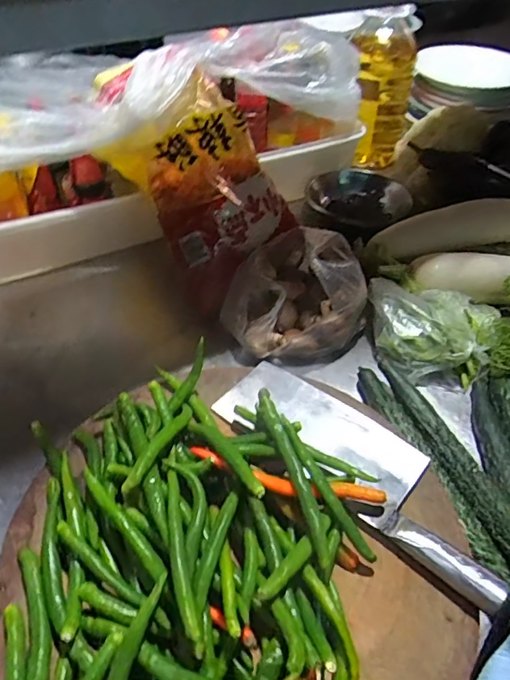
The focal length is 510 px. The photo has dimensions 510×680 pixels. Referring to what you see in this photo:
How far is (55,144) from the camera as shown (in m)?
0.78

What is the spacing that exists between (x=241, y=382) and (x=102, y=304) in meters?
0.38

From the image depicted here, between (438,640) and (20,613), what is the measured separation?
362 mm

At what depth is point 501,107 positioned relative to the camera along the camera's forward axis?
1.33 meters

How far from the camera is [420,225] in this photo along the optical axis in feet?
2.91

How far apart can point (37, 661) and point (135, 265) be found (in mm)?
624

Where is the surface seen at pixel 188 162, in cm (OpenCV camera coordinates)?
(-10.3, -27.4, 78.4)

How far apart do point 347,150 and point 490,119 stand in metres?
0.47

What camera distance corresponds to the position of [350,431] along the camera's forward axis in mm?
591

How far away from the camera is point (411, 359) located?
0.73 metres

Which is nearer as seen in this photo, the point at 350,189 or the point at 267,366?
the point at 267,366

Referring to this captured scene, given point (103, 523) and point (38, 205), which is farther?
point (38, 205)

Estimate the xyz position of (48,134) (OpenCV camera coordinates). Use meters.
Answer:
(-0.318, -0.317, 0.781)

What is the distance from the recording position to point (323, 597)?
43.3 centimetres

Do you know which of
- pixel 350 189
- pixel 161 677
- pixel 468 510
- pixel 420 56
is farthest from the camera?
pixel 420 56

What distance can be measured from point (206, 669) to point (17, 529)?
226 millimetres

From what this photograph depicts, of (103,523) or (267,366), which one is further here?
(267,366)

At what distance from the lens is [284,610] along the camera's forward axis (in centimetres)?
41.2

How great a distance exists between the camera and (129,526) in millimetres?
455

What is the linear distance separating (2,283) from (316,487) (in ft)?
2.23

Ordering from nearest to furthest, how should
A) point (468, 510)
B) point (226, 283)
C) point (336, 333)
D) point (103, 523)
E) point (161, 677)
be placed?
point (161, 677) → point (103, 523) → point (468, 510) → point (336, 333) → point (226, 283)

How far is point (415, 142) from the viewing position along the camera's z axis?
3.520 feet

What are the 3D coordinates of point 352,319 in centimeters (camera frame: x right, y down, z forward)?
(14.5, -3.1, 75.5)
